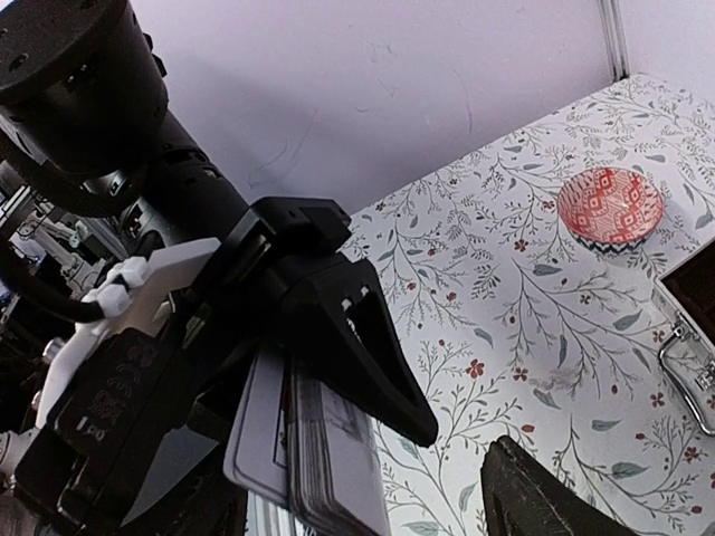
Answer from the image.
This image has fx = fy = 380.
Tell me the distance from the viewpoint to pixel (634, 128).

0.450 metres

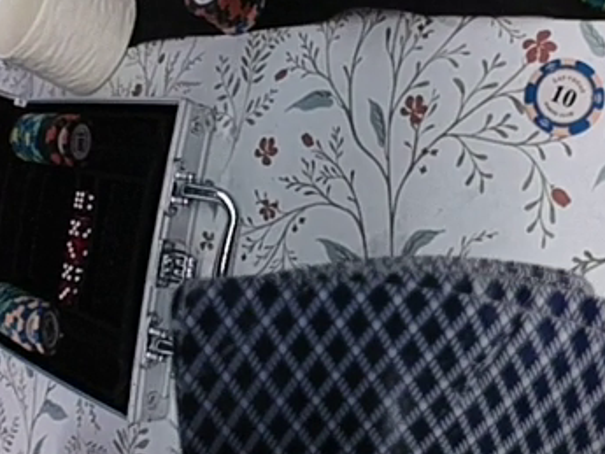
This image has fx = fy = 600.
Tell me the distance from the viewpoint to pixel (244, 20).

0.370 metres

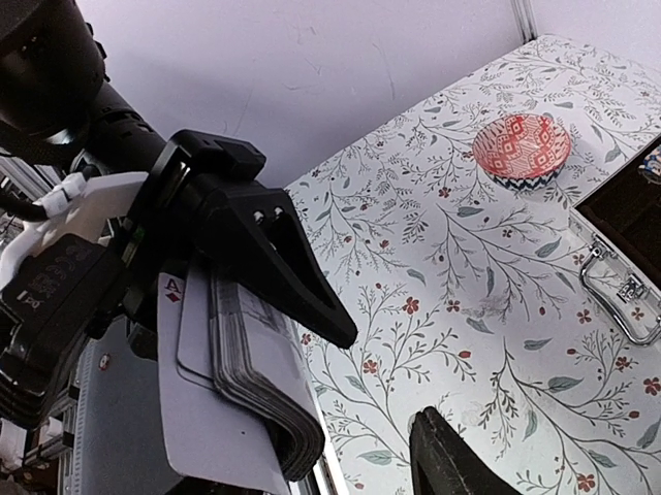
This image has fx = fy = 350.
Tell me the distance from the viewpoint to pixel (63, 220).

0.080 metres

